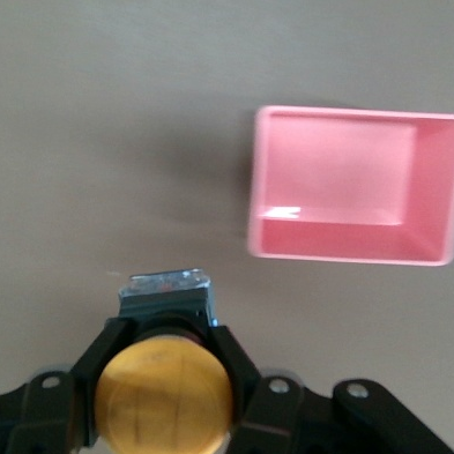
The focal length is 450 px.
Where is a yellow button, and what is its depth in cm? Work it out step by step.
Position in the image: (164, 392)
Edge pixels: (96, 398), (231, 398)
Apparent size = 231 - 96 = 135 px
True size ≈ 3.7 cm
Depth = focal length × true size / apparent size = 450 × 3.7 / 135 = 12.3 cm
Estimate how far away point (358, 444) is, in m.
0.100
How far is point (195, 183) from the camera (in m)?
0.387
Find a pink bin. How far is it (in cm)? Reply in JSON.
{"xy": [356, 186], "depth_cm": 38.2}
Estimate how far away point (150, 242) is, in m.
0.399
